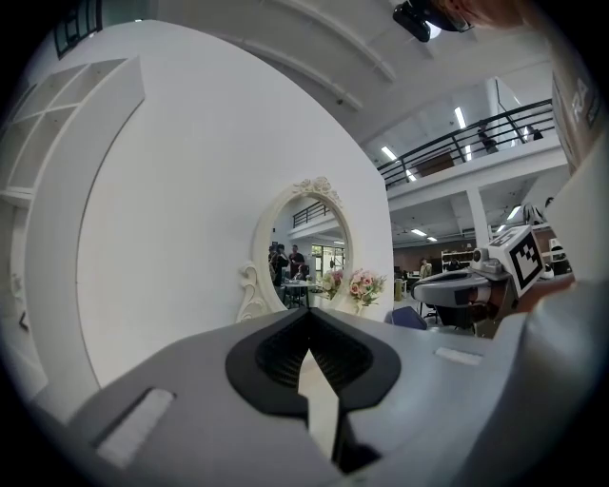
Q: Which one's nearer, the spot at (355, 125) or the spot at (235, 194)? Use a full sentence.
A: Of the two, the spot at (355, 125) and the spot at (235, 194), the one nearest the camera is the spot at (235, 194).
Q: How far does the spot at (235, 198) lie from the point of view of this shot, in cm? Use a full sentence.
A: The distance between the lens and the spot at (235, 198) is 51.2 cm.
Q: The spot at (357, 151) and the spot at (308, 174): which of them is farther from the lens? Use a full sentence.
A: Comparing the spot at (308, 174) and the spot at (357, 151), the more distant object is the spot at (357, 151).
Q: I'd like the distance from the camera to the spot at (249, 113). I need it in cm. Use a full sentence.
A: In this image, the depth of the spot at (249, 113) is roughly 57.9 cm.
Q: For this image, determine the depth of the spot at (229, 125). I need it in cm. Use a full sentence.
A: The spot at (229, 125) lies at roughly 52.0 cm from the camera.
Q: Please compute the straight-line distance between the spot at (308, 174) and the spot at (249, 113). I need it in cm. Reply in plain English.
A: Straight-line distance, the spot at (308, 174) to the spot at (249, 113): 46.2 cm.
